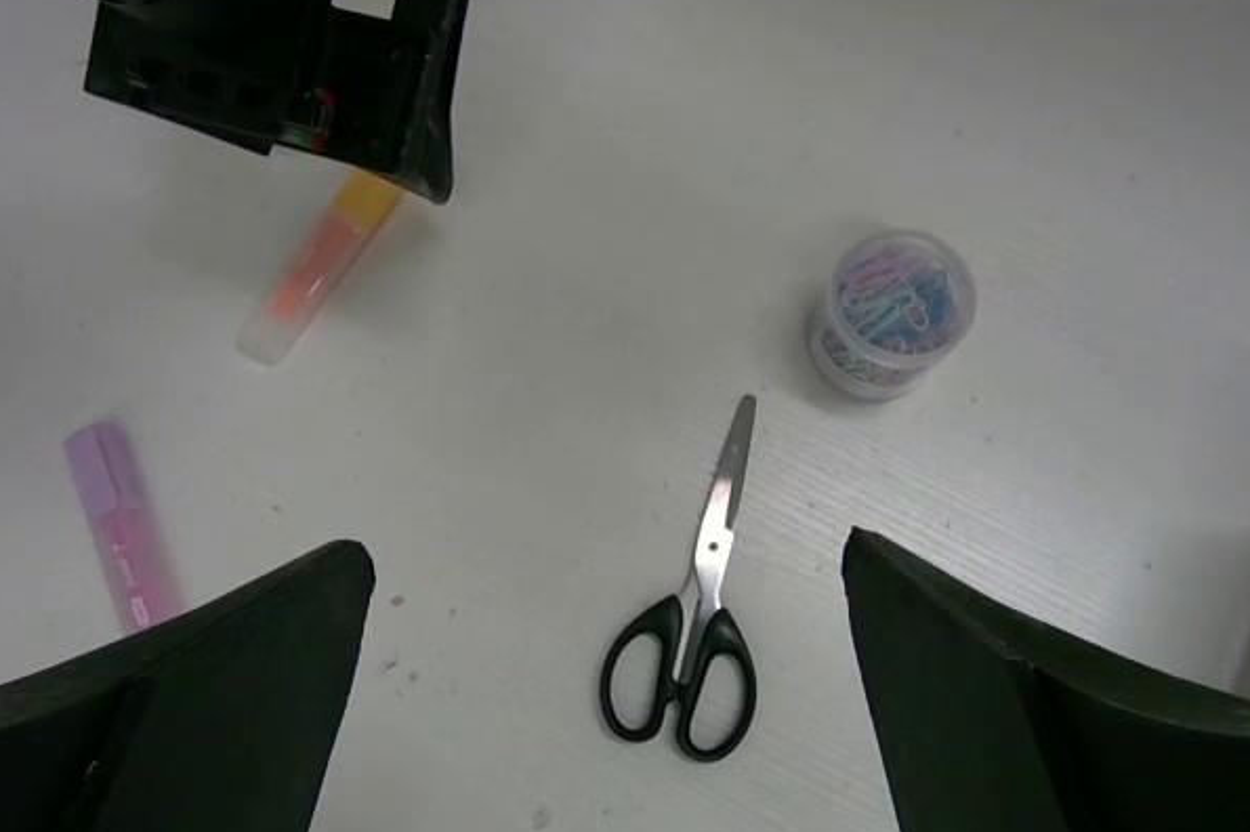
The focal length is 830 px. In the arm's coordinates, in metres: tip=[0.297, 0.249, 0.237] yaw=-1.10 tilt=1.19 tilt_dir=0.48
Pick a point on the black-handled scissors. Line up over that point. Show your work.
Black-handled scissors: at (702, 635)
Spot straight below the gripper: (633, 645)
Gap right in the image ~ 0.029 m
Gap up in the image ~ 0.003 m
Image right, in the arm's axes = (cos(yaw), sin(yaw)) = (cos(-1.10), sin(-1.10)) = (0.454, -0.891)
Image up, in the arm's axes = (-sin(yaw), cos(yaw)) = (0.891, 0.454)
Move = gap right * image right + gap up * image up = 0.029 * (0.454, -0.891) + 0.003 * (0.891, 0.454) = (0.016, -0.024) m
Target = tip + move = (0.297, 0.249) + (0.016, -0.024) = (0.313, 0.225) m
Distance to move = sqrt(0.016**2 + (-0.024)**2) = 0.029 m
Lined up before moving (within 0.02 m)? 0.029 >= 0.02, so no
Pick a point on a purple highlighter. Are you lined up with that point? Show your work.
Purple highlighter: at (99, 456)
Spot straight below the gripper: (633, 645)
Gap right in the image ~ -0.233 m
Gap up in the image ~ 0.080 m
Image right, in the arm's axes = (cos(yaw), sin(yaw)) = (cos(-1.10), sin(-1.10)) = (0.454, -0.891)
Image up, in the arm's axes = (-sin(yaw), cos(yaw)) = (0.891, 0.454)
Move = gap right * image right + gap up * image up = -0.233 * (0.454, -0.891) + 0.080 * (0.891, 0.454) = (-0.035, 0.244) m
Target = tip + move = (0.297, 0.249) + (-0.035, 0.244) = (0.262, 0.493) m
Distance to move = sqrt((-0.035)**2 + 0.244**2) = 0.246 m
Lined up (within 0.02 m)? 0.246 >= 0.02, so no
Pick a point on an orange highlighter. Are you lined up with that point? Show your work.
Orange highlighter: at (366, 198)
Spot straight below the gripper: (633, 645)
Gap right in the image ~ -0.123 m
Gap up in the image ~ 0.203 m
Image right, in the arm's axes = (cos(yaw), sin(yaw)) = (cos(-1.10), sin(-1.10)) = (0.454, -0.891)
Image up, in the arm's axes = (-sin(yaw), cos(yaw)) = (0.891, 0.454)
Move = gap right * image right + gap up * image up = -0.123 * (0.454, -0.891) + 0.203 * (0.891, 0.454) = (0.125, 0.202) m
Target = tip + move = (0.297, 0.249) + (0.125, 0.202) = (0.422, 0.451) m
Distance to move = sqrt(0.125**2 + 0.202**2) = 0.238 m
Lined up (within 0.02 m)? 0.238 >= 0.02, so no
